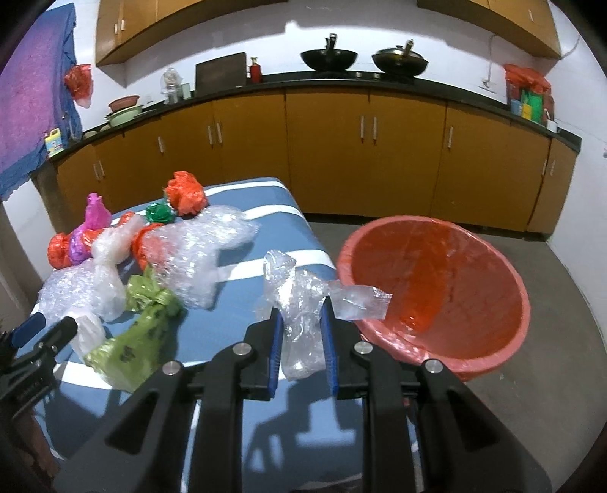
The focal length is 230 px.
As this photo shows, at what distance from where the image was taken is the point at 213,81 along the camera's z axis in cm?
126.0

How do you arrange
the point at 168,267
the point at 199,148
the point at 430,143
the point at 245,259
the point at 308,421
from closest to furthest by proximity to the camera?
the point at 308,421 → the point at 168,267 → the point at 245,259 → the point at 430,143 → the point at 199,148

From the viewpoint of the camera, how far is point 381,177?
1.052 meters

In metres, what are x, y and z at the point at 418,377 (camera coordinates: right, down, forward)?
(0.041, 0.045, 0.065)

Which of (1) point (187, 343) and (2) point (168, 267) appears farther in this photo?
(2) point (168, 267)

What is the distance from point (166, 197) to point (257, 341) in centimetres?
39.3

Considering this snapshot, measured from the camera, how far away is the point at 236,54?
1.159 m

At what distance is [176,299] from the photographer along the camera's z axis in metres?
0.209

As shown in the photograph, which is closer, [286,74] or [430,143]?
[430,143]

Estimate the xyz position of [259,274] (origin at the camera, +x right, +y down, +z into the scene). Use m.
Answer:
(-0.050, 0.031, 0.266)

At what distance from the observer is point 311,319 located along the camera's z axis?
4.63 inches

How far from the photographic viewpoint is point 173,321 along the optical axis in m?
0.211

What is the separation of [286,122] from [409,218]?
2.792 feet

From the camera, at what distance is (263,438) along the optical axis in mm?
124

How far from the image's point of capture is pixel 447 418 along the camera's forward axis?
4.2 centimetres

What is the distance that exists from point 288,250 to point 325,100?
88.1 centimetres

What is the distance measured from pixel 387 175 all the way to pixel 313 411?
3.587ft
